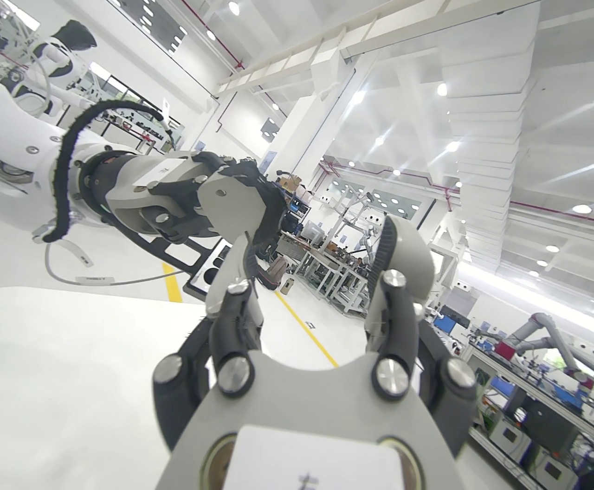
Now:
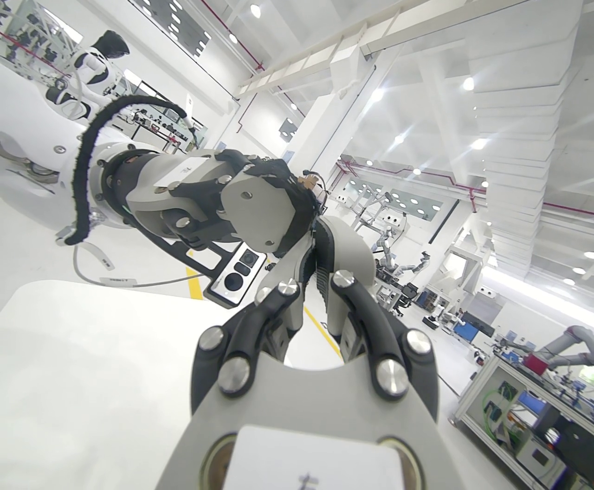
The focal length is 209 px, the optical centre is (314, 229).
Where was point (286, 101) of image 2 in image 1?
[267, 101]
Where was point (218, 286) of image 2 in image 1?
[197, 280]
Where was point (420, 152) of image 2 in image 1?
[399, 154]
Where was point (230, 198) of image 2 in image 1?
[206, 195]
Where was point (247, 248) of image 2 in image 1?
[225, 244]
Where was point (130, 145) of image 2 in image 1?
[107, 147]
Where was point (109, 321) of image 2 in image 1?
[81, 328]
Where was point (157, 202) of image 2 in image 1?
[136, 200]
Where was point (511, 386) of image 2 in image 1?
[484, 372]
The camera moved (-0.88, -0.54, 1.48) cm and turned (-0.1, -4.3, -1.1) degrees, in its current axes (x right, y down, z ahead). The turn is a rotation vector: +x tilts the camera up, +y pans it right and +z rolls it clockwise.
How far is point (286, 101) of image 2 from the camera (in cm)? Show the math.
Match in image 1: (267, 101)
Lens distortion: small
Corrected for the turn = (267, 101) rotated by (0.1, 4.3, 1.1) degrees = (286, 102)
Parallax in y = 102 - 101 = 1 px, too small to triangulate
Depth ~ 731.0 cm
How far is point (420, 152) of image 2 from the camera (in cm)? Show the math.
Match in image 1: (399, 154)
Lens distortion: small
Corrected for the turn = (399, 154) rotated by (0.1, 4.3, 1.1) degrees = (419, 153)
Parallax in x = 419 - 420 = -1 px, too small to triangulate
Depth ~ 640.8 cm
